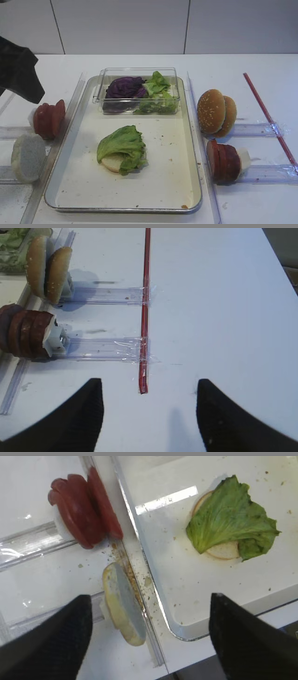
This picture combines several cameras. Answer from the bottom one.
tip-to-tray located at column 195, row 610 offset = right: 6.2 cm; down: 10.7 cm; forward: 15.4 cm
wrist-cam TCP alignment to the tomato slices located at column 84, row 509 = left: 6.7 cm; up: 3.0 cm
the tomato slices located at column 84, row 509 observed depth = 23.6 cm
